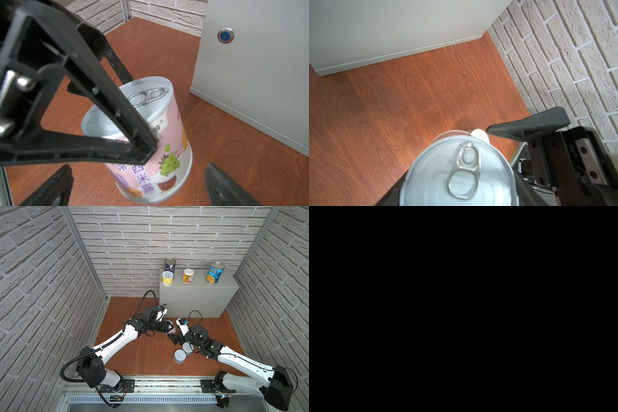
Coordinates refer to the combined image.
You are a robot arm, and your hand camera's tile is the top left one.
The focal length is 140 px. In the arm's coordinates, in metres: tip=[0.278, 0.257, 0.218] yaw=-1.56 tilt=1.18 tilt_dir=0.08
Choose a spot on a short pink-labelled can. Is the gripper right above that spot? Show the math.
Short pink-labelled can: pixel (170, 140)
Where the gripper would land: (136, 171)
Gap right in the picture ≈ 0.024 m
Gap up in the picture ≈ 0.012 m
Picture right, in the arm's axes = (cos(yaw), sin(yaw)) = (cos(-1.56), sin(-1.56)) = (0.011, -1.000)
Picture up, in the arm's axes = (-sin(yaw), cos(yaw)) = (1.000, 0.011)
Move = gap right · picture right + gap up · picture up = 0.024 · (0.011, -1.000) + 0.012 · (1.000, 0.011) = (0.012, -0.024) m
New position = tip + move = (0.278, 0.257) + (0.012, -0.024) = (0.290, 0.233) m
Distance to move = √(0.012² + (-0.024)²) = 0.027 m
Lined up (within 0.02 m)? 0.027 ≥ 0.02, so no
